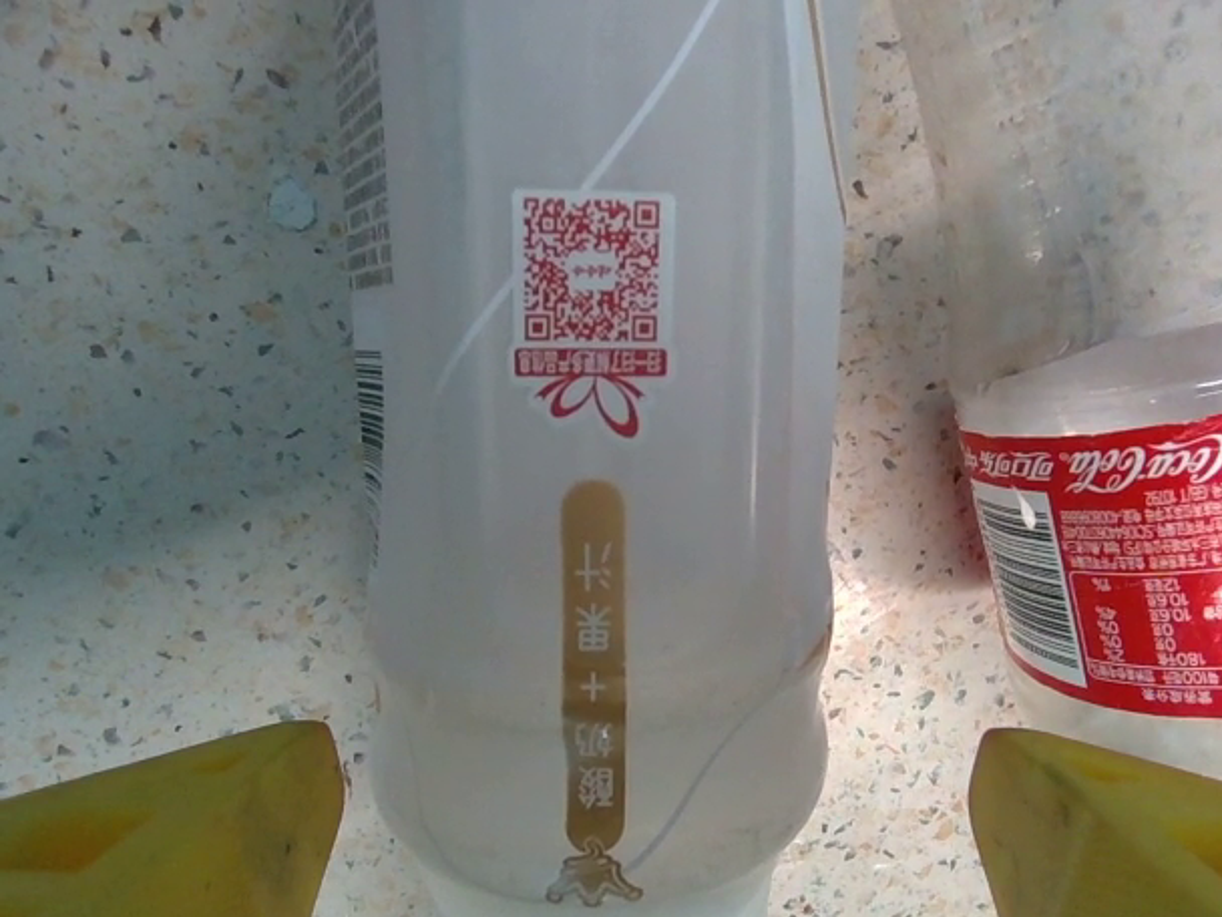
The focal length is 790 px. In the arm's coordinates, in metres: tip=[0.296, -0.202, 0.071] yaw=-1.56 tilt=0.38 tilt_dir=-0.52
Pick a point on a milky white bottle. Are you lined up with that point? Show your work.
Milky white bottle: at (603, 503)
Going straight down, the gripper lands at: (653, 768)
Gap right in the image ≈ -0.007 m
Gap up in the image ≈ 0.033 m
Image right, in the arm's axes = (cos(yaw), sin(yaw)) = (cos(-1.56), sin(-1.56)) = (0.011, -1.000)
Image up, in the arm's axes = (-sin(yaw), cos(yaw)) = (1.000, 0.011)
Move = gap right * image right + gap up * image up = -0.007 * (0.011, -1.000) + 0.033 * (1.000, 0.011) = (0.033, 0.007) m
New position = tip + move = (0.296, -0.202) + (0.033, 0.007) = (0.329, -0.195) m
Length of the move = sqrt(0.033^2 + 0.007^2) = 0.034 m
Lined up (within 0.02 m)? 0.034 >= 0.02, so no
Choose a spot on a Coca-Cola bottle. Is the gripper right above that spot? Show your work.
Coca-Cola bottle: at (1136, 584)
Going straight down, the gripper lands at: (653, 768)
Gap right in the image ≈ 0.072 m
Gap up in the image ≈ 0.016 m
Image right, in the arm's axes = (cos(yaw), sin(yaw)) = (cos(-1.56), sin(-1.56)) = (0.011, -1.000)
Image up, in the arm's axes = (-sin(yaw), cos(yaw)) = (1.000, 0.011)
Move = gap right * image right + gap up * image up = 0.072 * (0.011, -1.000) + 0.016 * (1.000, 0.011) = (0.017, -0.072) m
New position = tip + move = (0.296, -0.202) + (0.017, -0.072) = (0.313, -0.274) m
Length of the move = sqrt(0.017^2 + (-0.072)^2) = 0.074 m
Lined up (within 0.02 m)? 0.074 >= 0.02, so no
